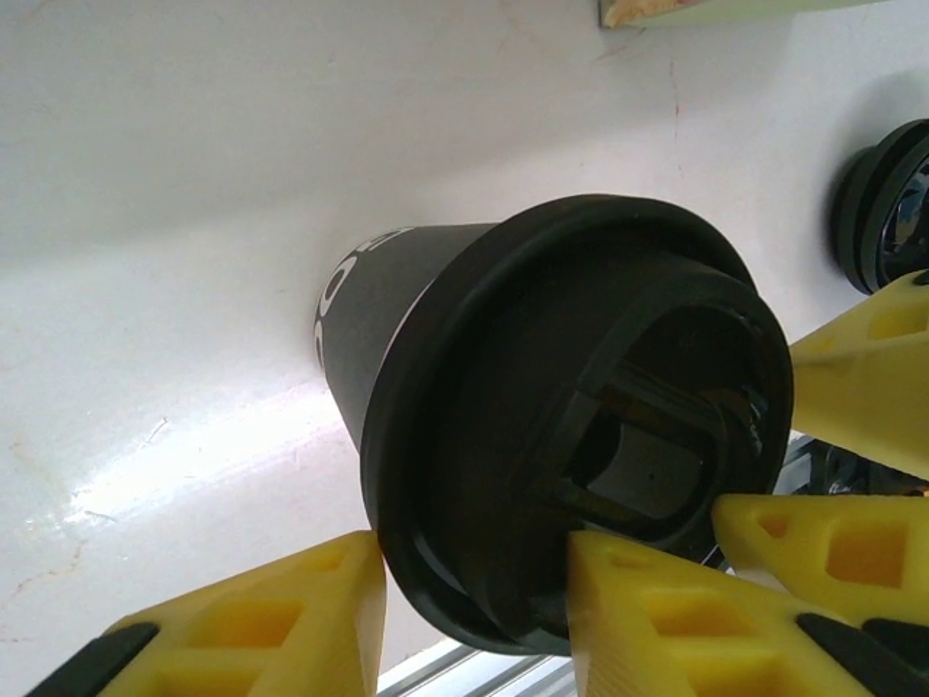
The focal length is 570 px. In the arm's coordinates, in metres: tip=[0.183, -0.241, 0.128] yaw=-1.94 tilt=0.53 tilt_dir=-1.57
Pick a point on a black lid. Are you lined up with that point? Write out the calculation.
Black lid: at (588, 373)
Spot straight below the gripper: (474, 560)
Error right in the image ≈ 0.008 m
Error up in the image ≈ 0.035 m
Image right, in the arm's axes = (cos(yaw), sin(yaw)) = (cos(-1.94), sin(-1.94)) = (-0.361, -0.933)
Image up, in the arm's axes = (-sin(yaw), cos(yaw)) = (0.933, -0.361)
Move = error right · image right + error up · image up = 0.008 · (-0.361, -0.933) + 0.035 · (0.933, -0.361) = (0.030, -0.020) m
New position = tip + move = (0.183, -0.241) + (0.030, -0.020) = (0.213, -0.261) m
Length of the move = √(0.030² + (-0.020)²) = 0.036 m
Lined up (within 0.02 m)? 0.036 ≥ 0.02, so no
